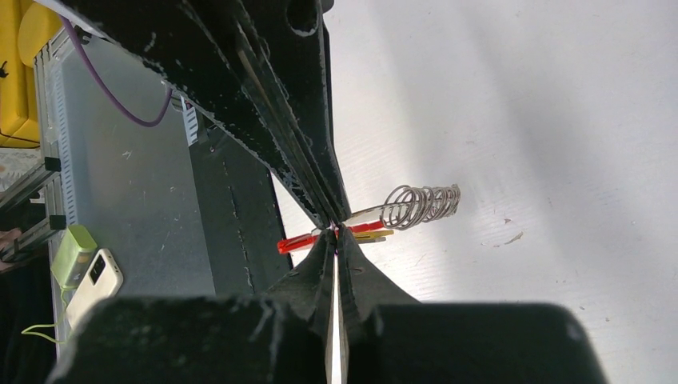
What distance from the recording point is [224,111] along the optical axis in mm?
94

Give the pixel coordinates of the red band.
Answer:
(300, 242)

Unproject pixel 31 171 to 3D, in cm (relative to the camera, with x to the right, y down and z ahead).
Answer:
(-64.8, -4.9, 71.9)

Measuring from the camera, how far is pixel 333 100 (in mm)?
399

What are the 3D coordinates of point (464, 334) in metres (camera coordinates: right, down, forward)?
(0.011, 0.013, 0.031)

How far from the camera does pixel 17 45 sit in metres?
1.906

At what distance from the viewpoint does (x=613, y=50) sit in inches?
10.89

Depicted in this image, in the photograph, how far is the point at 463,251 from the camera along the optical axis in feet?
1.056

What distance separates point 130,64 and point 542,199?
667 millimetres

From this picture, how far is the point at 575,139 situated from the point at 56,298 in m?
0.880

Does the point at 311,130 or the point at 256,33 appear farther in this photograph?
the point at 311,130

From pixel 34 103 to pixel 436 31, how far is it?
234.1 cm

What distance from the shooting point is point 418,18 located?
1.172 ft

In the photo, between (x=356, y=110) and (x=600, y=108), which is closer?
(x=600, y=108)

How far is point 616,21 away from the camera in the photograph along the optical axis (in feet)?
0.908

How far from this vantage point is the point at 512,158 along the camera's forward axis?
1.008 feet

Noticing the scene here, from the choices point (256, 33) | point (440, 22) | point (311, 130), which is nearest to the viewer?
point (256, 33)

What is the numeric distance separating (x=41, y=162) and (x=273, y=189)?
0.591 m
